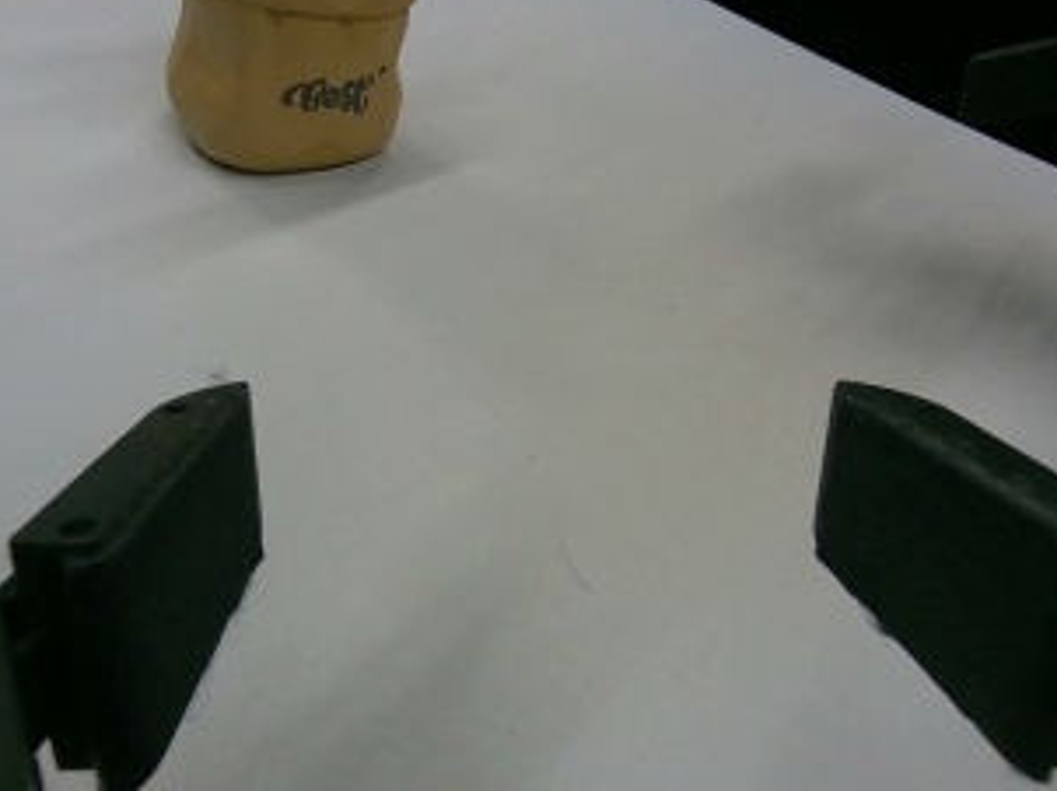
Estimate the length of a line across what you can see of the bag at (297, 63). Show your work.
Physical size: about 7.8 cm
Edges: (169, 63), (397, 63)
Apparent size = 397 - 169 = 228 px
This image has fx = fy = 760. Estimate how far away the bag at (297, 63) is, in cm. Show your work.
Depth = focal length * physical size / apparent size = 760 * 7.8 / 228 = 26.0 cm
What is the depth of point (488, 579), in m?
0.178
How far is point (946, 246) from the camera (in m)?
0.363
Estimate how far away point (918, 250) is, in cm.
35.1
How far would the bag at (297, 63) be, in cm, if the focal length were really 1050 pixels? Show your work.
Depth = focal length * physical size / apparent size = 1050 * 7.8 / 228 = 35.9 cm
